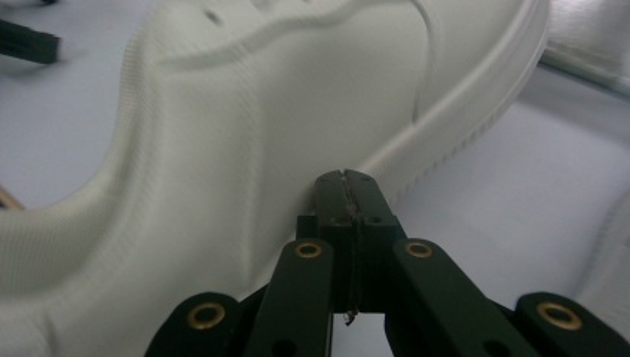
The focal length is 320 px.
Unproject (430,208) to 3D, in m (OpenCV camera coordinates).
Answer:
(0.067, 0.018, 0.187)

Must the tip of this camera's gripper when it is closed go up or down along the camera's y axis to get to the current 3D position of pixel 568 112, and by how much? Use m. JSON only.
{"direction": "up", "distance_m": 0.051}

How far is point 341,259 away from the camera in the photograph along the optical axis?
78mm

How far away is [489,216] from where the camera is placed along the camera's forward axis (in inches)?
7.22

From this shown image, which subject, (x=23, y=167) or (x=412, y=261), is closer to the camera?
(x=412, y=261)

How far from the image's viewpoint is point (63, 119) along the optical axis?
0.226 meters

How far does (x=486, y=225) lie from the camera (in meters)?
0.181

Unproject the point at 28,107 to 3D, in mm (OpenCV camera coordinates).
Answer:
(-206, -51, 231)

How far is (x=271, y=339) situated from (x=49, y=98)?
0.909 feet

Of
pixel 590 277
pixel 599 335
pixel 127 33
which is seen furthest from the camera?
pixel 127 33

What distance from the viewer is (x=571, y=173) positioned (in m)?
0.194

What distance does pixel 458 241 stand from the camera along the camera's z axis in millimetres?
178

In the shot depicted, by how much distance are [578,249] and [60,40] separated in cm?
37.1

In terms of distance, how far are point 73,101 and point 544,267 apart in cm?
32.1

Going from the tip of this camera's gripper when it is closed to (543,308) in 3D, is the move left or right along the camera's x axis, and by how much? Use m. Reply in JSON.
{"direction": "right", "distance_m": 0.030}

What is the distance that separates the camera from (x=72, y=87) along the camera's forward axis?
0.240 meters

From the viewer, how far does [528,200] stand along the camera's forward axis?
18.7 centimetres

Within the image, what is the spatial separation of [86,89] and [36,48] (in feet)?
0.141

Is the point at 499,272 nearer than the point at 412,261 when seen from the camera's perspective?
No

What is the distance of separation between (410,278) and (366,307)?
0.022 metres

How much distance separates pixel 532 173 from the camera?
0.195 m

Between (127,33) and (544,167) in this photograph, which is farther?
(127,33)

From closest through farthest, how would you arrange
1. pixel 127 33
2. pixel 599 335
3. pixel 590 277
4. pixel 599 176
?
pixel 599 335, pixel 590 277, pixel 599 176, pixel 127 33

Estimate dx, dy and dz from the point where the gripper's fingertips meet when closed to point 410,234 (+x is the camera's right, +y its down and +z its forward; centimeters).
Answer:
(4.5, 2.5, 6.8)

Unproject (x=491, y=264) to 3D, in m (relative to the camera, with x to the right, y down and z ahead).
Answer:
(0.094, 0.046, 0.171)

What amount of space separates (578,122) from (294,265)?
235mm

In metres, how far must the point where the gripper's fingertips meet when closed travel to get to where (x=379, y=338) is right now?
0.087
